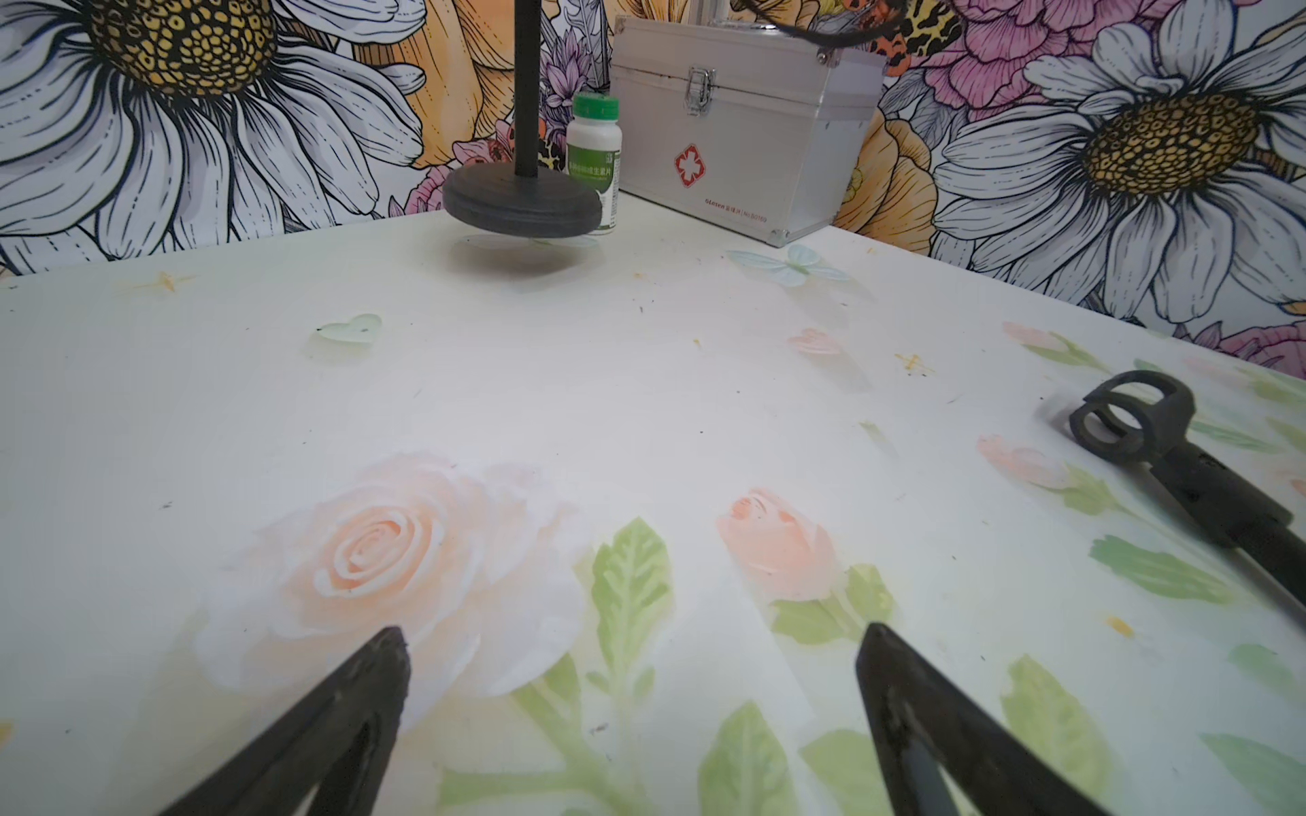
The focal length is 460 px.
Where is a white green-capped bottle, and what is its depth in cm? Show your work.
Pixel: (592, 131)
Opposite edges: (566, 162), (619, 162)
Apparent size = 619 - 566 = 53 px
Real size: about 4.8 cm
Depth = focal length * real size / apparent size = 460 * 4.8 / 53 = 41.7 cm
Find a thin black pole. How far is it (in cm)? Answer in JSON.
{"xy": [532, 145], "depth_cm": 33.0}
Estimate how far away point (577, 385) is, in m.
0.261
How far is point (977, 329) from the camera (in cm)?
37.3
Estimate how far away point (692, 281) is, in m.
0.392
